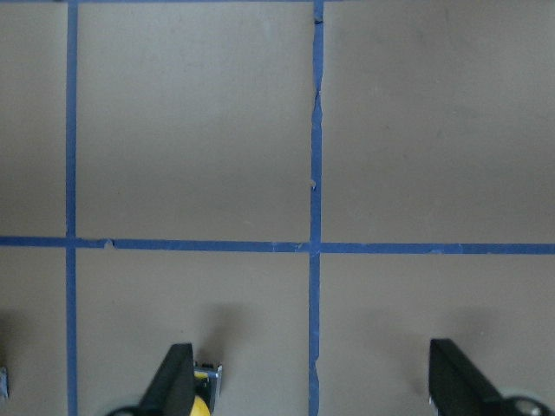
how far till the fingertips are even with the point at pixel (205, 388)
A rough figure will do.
7 inches.
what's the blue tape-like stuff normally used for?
marking or masking surfaces
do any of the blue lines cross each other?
yes, they do
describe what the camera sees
A plain greyish surface divided into a grid by blue lines, with dark gripper fingers at the bottom edge and a small yellow and black object partly visible by the left one.
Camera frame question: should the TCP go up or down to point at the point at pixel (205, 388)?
Down.
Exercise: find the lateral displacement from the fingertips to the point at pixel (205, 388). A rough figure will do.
3 inches to the left.
